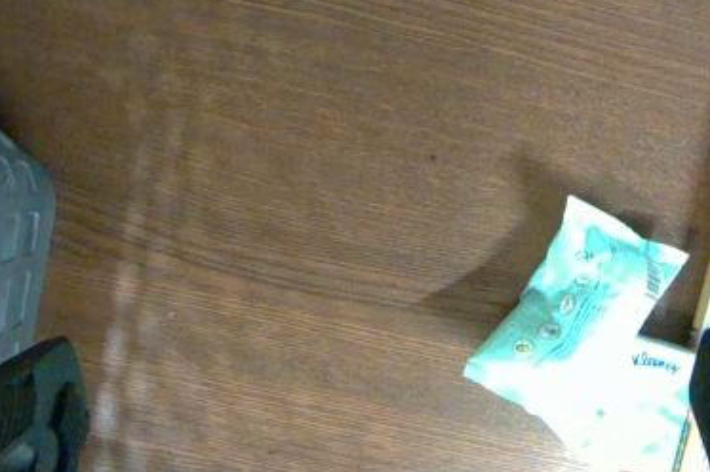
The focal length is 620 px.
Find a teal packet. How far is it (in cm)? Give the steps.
Pixel: (552, 358)
Edges: (537, 414), (645, 240)
Apparent size = sqrt((645 - 537)^2 + (414 - 240)^2) = 205 px
Actual size ≈ 11.7 cm
Distance from the camera = focal length * actual size / apparent size = 620 * 11.7 / 205 = 35.4 cm
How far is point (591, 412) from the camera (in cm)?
35.0
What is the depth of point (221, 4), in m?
0.378
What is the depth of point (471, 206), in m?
0.379
